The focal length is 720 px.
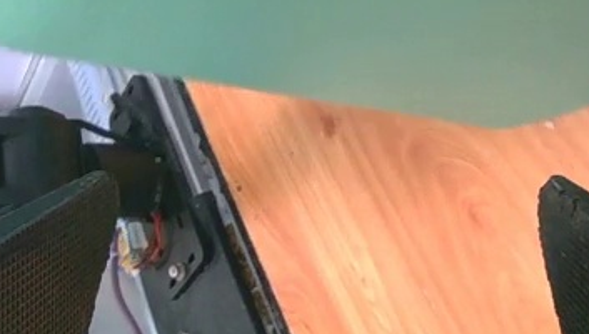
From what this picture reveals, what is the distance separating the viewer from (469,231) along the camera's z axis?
0.38 meters

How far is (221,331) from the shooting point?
1.825 feet

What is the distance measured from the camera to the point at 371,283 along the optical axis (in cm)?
43.7

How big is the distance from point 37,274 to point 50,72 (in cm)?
77.5

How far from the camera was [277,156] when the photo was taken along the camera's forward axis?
0.51 m

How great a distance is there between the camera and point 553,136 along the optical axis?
0.34 m

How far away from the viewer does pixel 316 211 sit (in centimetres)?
47.7

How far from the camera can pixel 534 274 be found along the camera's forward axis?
13.74 inches

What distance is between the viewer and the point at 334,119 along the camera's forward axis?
463 millimetres

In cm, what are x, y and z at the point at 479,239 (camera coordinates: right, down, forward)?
(9.8, 3.8, 37.5)

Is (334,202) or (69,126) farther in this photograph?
(69,126)

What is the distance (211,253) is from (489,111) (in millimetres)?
312

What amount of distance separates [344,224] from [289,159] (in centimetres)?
6.9

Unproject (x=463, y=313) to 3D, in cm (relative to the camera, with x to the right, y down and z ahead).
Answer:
(9.0, 7.7, 38.3)

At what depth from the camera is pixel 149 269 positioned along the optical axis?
24.89 inches

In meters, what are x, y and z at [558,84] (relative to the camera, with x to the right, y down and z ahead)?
(0.109, -0.034, 0.287)

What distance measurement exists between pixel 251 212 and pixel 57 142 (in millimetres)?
151

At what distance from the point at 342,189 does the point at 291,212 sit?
5.4 centimetres

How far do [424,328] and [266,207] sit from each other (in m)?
0.16
